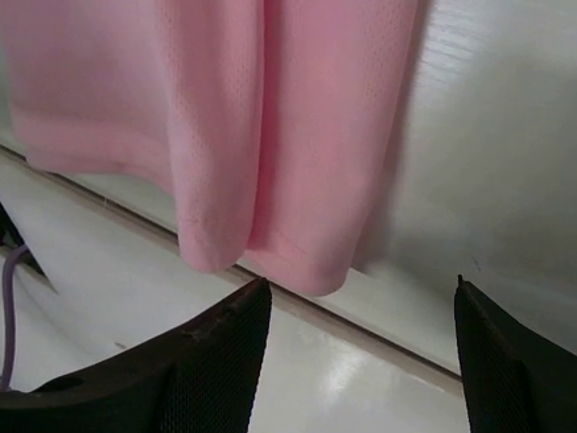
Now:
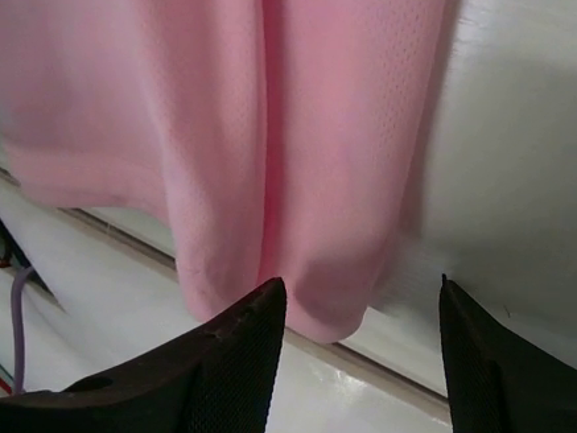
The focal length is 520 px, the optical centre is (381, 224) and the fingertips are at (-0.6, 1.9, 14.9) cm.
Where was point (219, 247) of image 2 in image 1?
[217, 200]
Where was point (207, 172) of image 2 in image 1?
[208, 129]
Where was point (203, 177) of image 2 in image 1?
[204, 134]
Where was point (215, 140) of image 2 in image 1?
[217, 99]
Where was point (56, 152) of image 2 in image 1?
[61, 119]
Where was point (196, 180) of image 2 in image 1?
[197, 134]
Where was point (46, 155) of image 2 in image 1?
[52, 121]
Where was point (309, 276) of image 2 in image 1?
[296, 234]
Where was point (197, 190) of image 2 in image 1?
[198, 145]
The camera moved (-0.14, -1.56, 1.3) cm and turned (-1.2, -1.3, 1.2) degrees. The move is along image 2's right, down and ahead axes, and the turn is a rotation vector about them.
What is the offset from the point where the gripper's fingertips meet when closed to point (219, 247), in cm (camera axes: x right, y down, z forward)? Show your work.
In image 1: (217, 200)
Lens distortion: small
Without the rotation = (217, 200) rotated by (1.2, 1.3, -1.2) degrees = (229, 193)
Parallax in y = 193 − 247 = -54 px
Pixels from centre = 193 − 224 = -31 px
Depth = (focal length × move down − pixels from centre × move ahead) ÷ parallax = (520 × (-1.56) − (-31) × 1.3) ÷ (-54) = (-811.2 − (-40.3)) ÷ (-54) = -770.9 ÷ (-54) = 14.3 cm
Right of the camera = (x − centre x) × depth ÷ focal length = (219 − 381) × 14.3 ÷ 520 = -4.5 cm
Down from the camera = (y − centre y) × depth ÷ focal length = (247 − 224) × 14.3 ÷ 520 = 0.6 cm
From the fingertips = (right, down, depth) − fingertips = (-4.5, 0.6, 14.3) − (-0.6, 1.9, 14.9) = (-3.9, -1.3, -0.6) cm
Would closing now pinch that exact spot? maybe
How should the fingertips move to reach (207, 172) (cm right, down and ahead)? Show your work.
In image 1: (208, 129)
Lens distortion: small
Without the rotation = (208, 129) rotated by (1.2, 1.3, -1.2) degrees = (218, 122)
Parallax in y = 122 − 172 = -50 px
Pixels from centre = 122 − 224 = -102 px
Depth = (focal length × move down − pixels from centre × move ahead) ÷ parallax = (520 × (-1.56) − (-102) × 1.3) ÷ (-50) = (-811.2 − (-132.6)) ÷ (-50) = -678.6 ÷ (-50) = 13.6 cm
Right of the camera = (x − centre x) × depth ÷ focal length = (207 − 381) × 13.6 ÷ 520 = -4.6 cm
Down from the camera = (y − centre y) × depth ÷ focal length = (172 − 224) × 13.6 ÷ 520 = -1.4 cm
From the fingertips = (right, down, depth) − fingertips = (-4.6, -1.4, 13.6) − (-0.6, 1.9, 14.9) = (-4.0, -3.3, -1.3) cm
Would closing now pinch that exact spot? no
